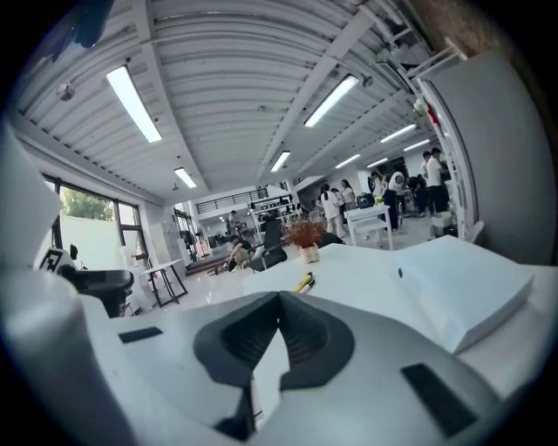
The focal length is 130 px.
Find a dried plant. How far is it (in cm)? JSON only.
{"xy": [305, 233], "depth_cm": 61.1}
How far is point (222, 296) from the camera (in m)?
2.017
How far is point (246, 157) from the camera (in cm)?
344.2
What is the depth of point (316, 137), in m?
3.267
